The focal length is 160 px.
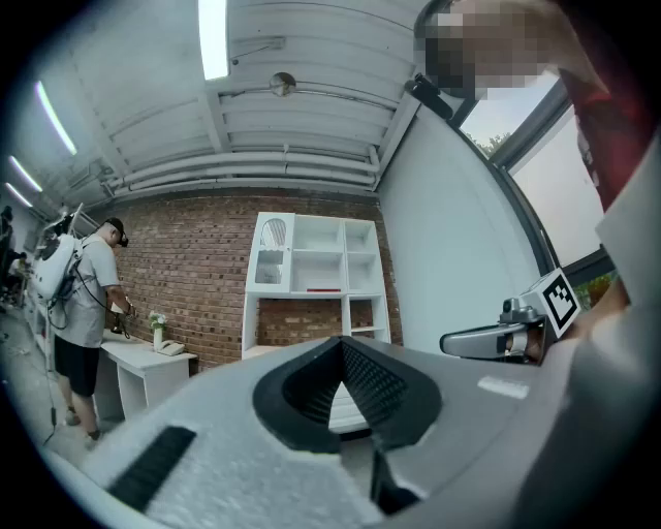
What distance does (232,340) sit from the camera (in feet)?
3.56

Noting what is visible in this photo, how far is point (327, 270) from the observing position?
54.75 inches

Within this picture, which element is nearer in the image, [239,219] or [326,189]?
[239,219]

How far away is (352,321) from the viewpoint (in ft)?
4.31

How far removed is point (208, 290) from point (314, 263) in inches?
39.73

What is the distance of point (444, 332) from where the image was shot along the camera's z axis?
0.97 metres

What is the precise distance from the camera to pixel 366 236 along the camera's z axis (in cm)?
149.9

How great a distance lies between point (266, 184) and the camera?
5.405 feet

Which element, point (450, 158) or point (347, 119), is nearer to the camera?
point (450, 158)

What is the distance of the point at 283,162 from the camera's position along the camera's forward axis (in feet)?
4.77

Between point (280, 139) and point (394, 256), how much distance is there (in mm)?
1838

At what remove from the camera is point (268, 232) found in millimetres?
1138

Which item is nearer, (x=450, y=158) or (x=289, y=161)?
(x=450, y=158)

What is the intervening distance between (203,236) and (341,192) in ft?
5.37

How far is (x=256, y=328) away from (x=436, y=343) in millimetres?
1461

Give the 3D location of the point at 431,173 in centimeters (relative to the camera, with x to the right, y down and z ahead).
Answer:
(84.0, -77.3, 110.9)

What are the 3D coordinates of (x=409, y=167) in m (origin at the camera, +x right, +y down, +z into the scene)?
(0.776, -0.972, 1.364)
